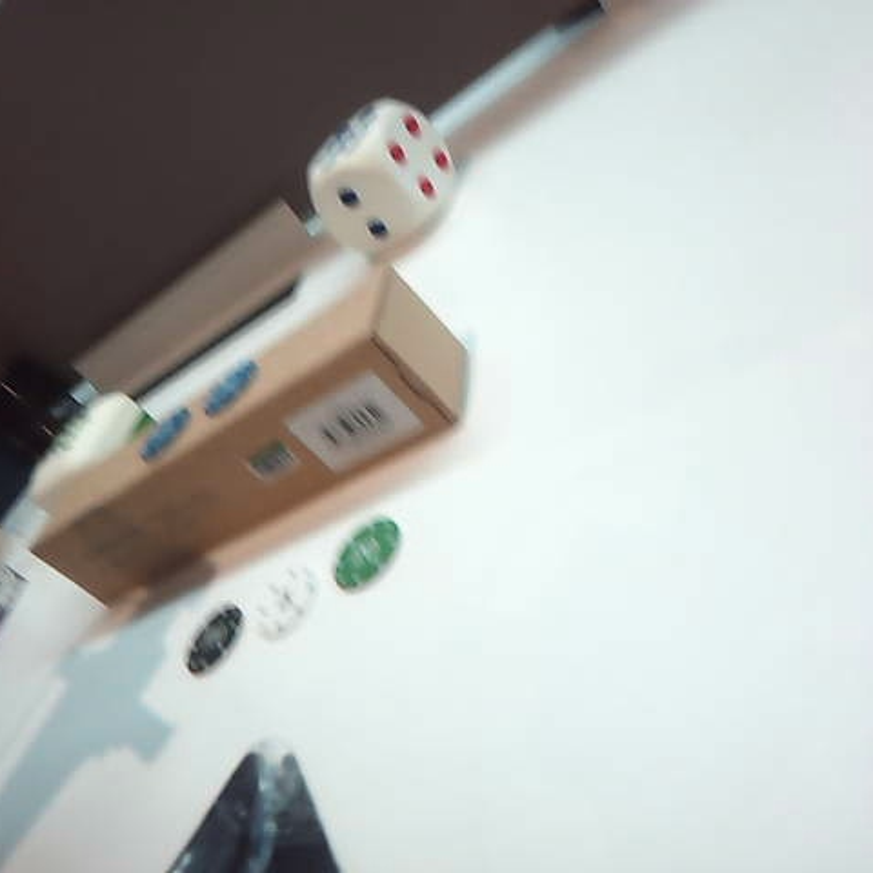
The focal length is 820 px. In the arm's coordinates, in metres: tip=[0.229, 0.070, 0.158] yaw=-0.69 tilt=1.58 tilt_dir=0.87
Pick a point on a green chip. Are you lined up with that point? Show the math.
Green chip: pixel (370, 550)
Spot straight below the gripper: below the image
Offset right in the image: about -0.092 m
Offset up in the image: about 0.235 m
Image right, in the arm's axes = (cos(yaw), sin(yaw)) = (cos(-0.69), sin(-0.69)) = (0.771, -0.637)
Image up, in the arm's axes = (-sin(yaw), cos(yaw)) = (0.637, 0.771)
Move = offset right * image right + offset up * image up = -0.092 * (0.771, -0.637) + 0.235 * (0.637, 0.771) = (0.079, 0.240) m
Goal = tip + move = (0.229, 0.070) + (0.079, 0.240) = (0.308, 0.310) m
Length of the move = sqrt(0.079^2 + 0.240^2) = 0.253 m
Lined up (within 0.02 m)? 0.253 >= 0.02, so no
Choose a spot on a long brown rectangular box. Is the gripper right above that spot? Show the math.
Long brown rectangular box: pixel (366, 381)
Spot straight below the gripper: below the image
Offset right in the image: about -0.053 m
Offset up in the image: about 0.284 m
Image right, in the arm's axes = (cos(yaw), sin(yaw)) = (cos(-0.69), sin(-0.69)) = (0.771, -0.637)
Image up, in the arm's axes = (-sin(yaw), cos(yaw)) = (0.637, 0.771)
Move = offset right * image right + offset up * image up = -0.053 * (0.771, -0.637) + 0.284 * (0.637, 0.771) = (0.140, 0.253) m
Goal = tip + move = (0.229, 0.070) + (0.140, 0.253) = (0.369, 0.323) m
Length of the move = sqrt(0.140^2 + 0.253^2) = 0.289 m
Lined up (within 0.02 m)? 0.289 >= 0.02, so no
